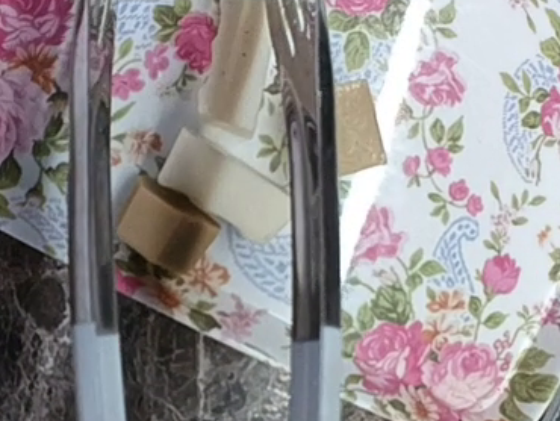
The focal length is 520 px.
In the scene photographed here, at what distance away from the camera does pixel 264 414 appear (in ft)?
0.52

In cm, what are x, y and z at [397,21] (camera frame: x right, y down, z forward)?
(3.7, -5.8, 15.3)

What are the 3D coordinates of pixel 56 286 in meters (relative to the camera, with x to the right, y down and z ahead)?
(-0.068, 0.023, 0.146)

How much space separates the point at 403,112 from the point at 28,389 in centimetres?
14.8

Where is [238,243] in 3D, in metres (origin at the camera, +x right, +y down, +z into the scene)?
(-0.012, 0.009, 0.151)

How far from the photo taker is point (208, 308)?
14.2 cm

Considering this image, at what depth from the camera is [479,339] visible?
0.17m

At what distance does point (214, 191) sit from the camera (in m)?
0.13

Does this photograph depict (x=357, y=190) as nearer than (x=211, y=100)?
No

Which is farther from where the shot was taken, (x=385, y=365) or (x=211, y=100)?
(x=385, y=365)

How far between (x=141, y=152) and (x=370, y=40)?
7.6 centimetres

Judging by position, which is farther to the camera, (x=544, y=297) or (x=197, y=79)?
(x=544, y=297)

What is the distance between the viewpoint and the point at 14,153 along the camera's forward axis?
0.455ft

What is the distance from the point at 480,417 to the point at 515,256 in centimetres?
5.7

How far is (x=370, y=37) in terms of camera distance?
0.15 metres

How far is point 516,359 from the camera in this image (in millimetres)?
170

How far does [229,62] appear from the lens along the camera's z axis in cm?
12.7

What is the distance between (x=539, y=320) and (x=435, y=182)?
0.07 metres

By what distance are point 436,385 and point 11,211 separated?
0.478 ft

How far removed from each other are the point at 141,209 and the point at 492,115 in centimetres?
11.4

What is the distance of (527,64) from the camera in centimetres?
16.1
